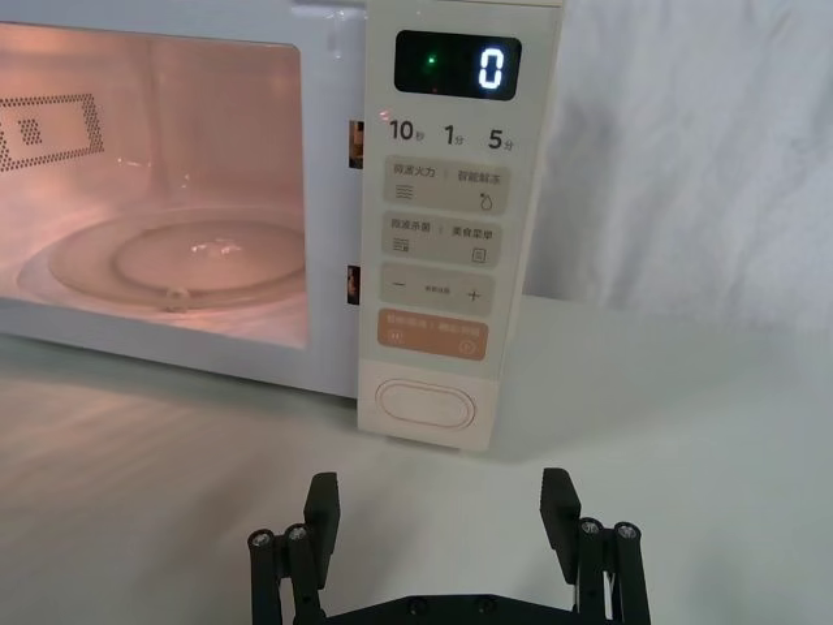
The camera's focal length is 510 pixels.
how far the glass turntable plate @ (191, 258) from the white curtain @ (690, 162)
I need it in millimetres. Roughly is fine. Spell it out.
five hundred three millimetres
